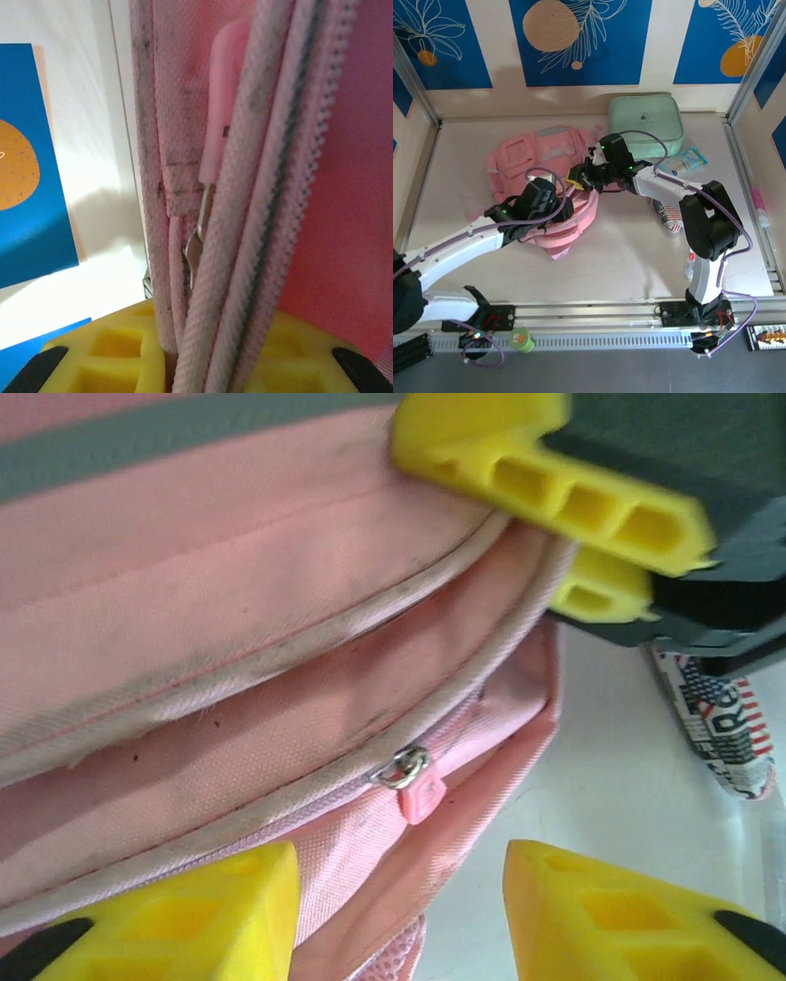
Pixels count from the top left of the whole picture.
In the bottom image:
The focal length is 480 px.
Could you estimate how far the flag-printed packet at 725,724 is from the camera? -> 13 inches.
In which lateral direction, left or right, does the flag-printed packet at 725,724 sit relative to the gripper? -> Right.
